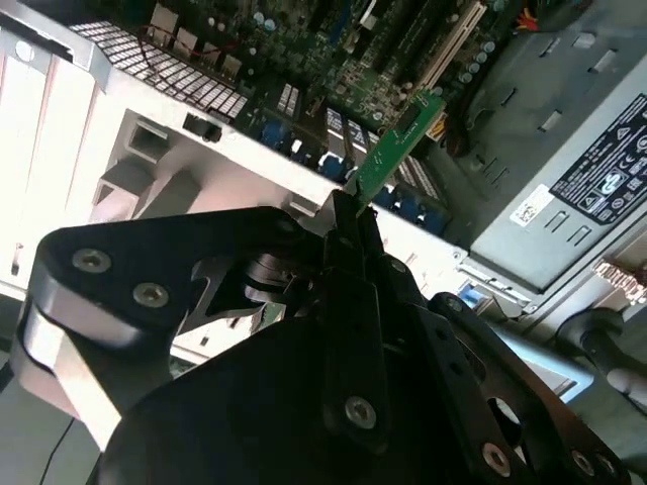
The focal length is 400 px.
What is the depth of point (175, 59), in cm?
29.4
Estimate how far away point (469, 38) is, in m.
0.318
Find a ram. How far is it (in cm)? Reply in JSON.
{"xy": [399, 141], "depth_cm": 15.6}
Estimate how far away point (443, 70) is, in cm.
32.0
